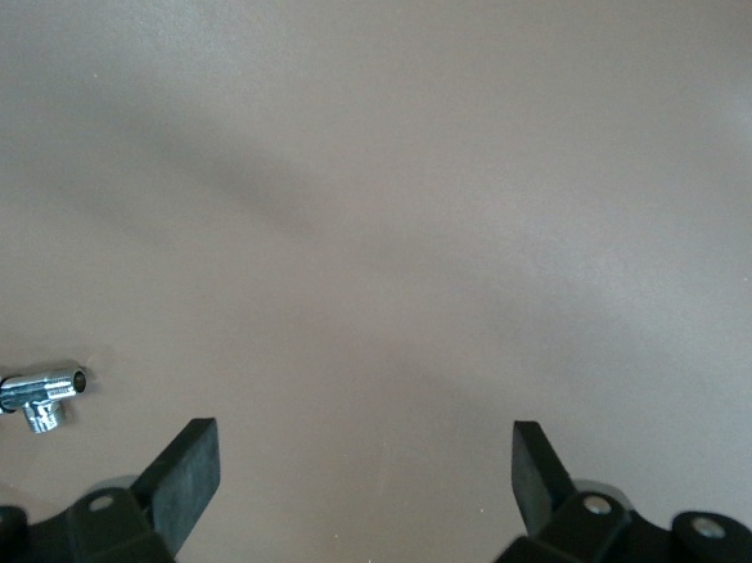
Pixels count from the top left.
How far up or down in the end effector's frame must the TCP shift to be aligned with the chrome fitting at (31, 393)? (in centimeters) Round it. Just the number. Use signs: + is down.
4

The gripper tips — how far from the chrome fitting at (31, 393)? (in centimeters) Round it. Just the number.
27

